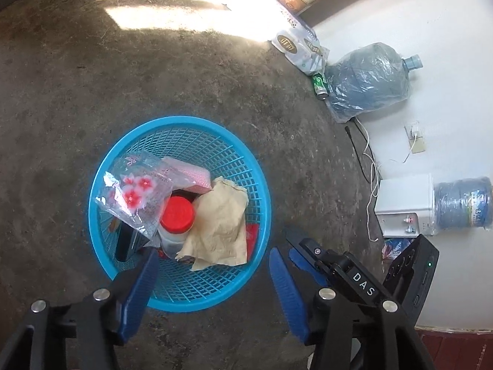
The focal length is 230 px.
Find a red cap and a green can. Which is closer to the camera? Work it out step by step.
Red cap: at (177, 218), depth: about 24.2 cm
Green can: at (320, 84), depth: about 78.0 cm
Comparison: 24.2 < 78.0
Answer: red cap
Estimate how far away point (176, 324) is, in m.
0.468
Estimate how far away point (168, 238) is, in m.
0.251
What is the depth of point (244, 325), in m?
0.560
